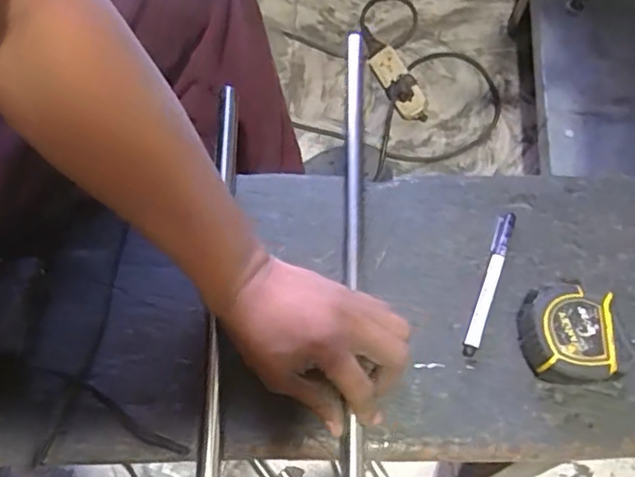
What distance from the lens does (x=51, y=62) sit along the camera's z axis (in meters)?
0.346

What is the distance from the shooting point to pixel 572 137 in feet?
2.865

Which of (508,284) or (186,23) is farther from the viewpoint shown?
(186,23)

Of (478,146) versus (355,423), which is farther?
(478,146)

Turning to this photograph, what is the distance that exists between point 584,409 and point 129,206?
38.4 cm

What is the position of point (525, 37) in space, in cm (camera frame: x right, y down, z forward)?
(37.1, -35.9, 106.1)

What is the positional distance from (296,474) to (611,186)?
55.7 cm

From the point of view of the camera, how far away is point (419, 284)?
52.0cm

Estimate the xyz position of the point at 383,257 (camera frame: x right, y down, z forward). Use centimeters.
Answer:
(5.9, 1.6, 52.9)

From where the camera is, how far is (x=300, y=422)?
0.474 m

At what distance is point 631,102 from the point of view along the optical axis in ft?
2.801

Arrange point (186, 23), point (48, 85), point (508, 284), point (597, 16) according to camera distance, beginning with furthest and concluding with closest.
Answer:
point (597, 16) → point (186, 23) → point (508, 284) → point (48, 85)

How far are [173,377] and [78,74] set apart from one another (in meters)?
0.255

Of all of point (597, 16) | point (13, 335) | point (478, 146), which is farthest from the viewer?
point (478, 146)

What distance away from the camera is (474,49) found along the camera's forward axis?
1.085 meters

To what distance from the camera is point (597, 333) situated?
1.502 feet

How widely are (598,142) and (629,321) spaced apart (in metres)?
0.441

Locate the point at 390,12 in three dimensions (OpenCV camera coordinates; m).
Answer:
(0.139, -0.432, 1.138)

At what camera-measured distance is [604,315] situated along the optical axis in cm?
46.5

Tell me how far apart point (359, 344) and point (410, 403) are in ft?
0.271

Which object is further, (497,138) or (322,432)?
(497,138)

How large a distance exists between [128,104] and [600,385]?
1.373ft

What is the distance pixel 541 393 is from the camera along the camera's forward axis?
482mm
